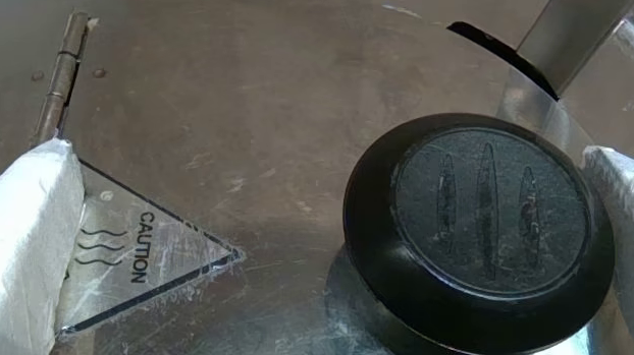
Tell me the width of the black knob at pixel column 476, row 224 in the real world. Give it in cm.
roughly 4.2 cm
